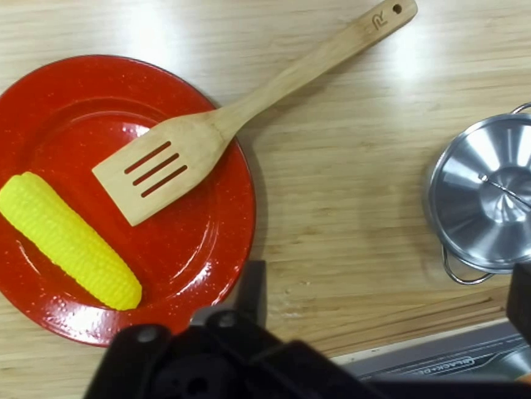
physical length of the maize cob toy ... 0.145m.
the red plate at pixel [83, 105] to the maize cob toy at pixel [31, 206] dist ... 0.095m.
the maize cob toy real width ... 0.041m.
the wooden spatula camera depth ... 0.371m.
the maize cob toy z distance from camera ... 0.368m.
